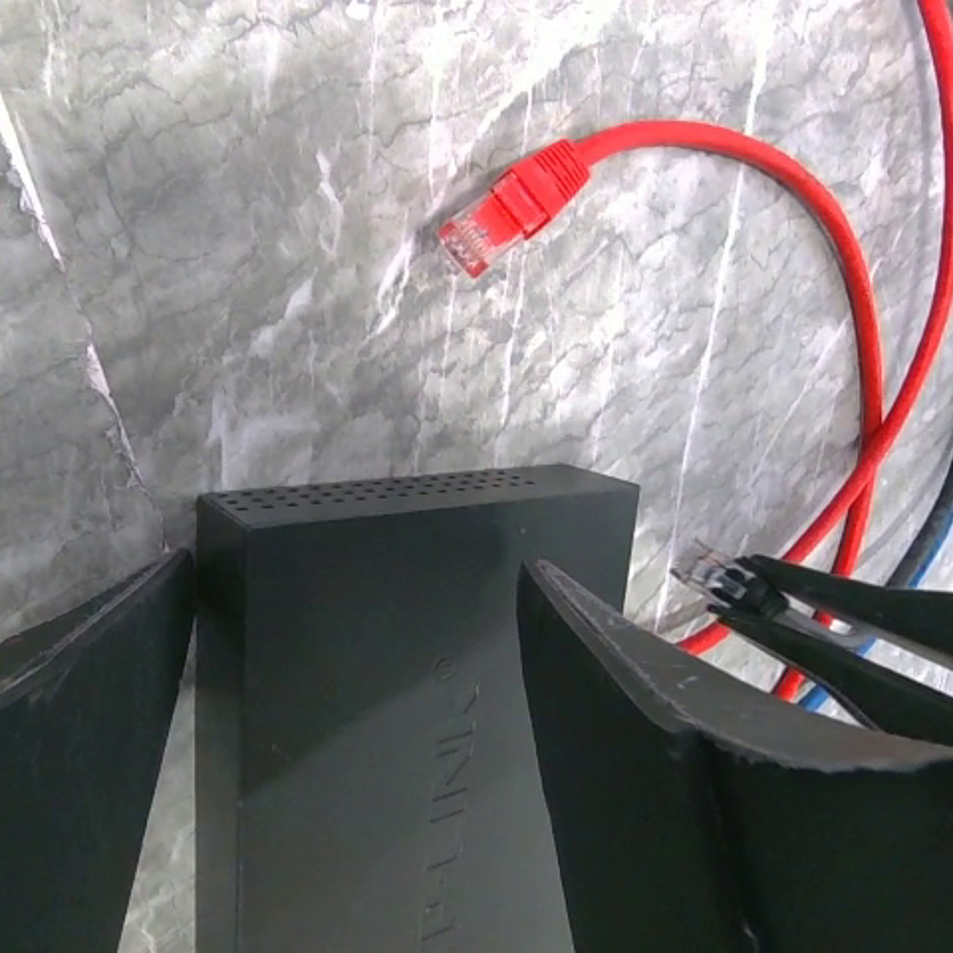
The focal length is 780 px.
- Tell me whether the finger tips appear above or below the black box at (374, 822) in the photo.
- above
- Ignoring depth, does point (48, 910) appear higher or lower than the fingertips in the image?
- lower
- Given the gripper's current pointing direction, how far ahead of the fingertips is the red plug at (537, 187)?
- about 6.4 centimetres
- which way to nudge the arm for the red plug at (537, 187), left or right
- right
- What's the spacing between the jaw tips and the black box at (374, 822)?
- about 5.4 centimetres
